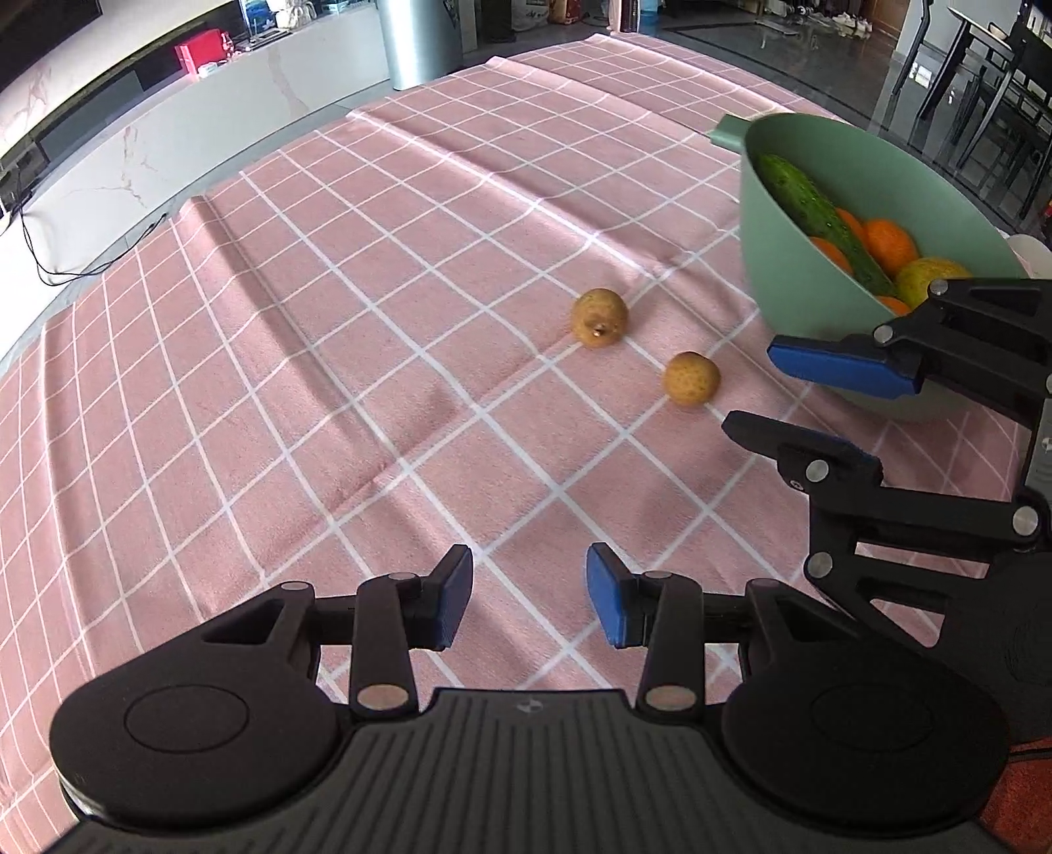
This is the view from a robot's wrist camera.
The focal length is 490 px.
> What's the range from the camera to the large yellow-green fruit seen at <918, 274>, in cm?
19.3 cm
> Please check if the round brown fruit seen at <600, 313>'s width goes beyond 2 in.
no
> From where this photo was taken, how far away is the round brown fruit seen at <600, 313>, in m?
0.208 m
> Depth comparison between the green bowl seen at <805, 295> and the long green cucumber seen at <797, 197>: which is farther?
the long green cucumber
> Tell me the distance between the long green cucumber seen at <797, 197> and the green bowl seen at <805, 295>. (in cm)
7.4 cm
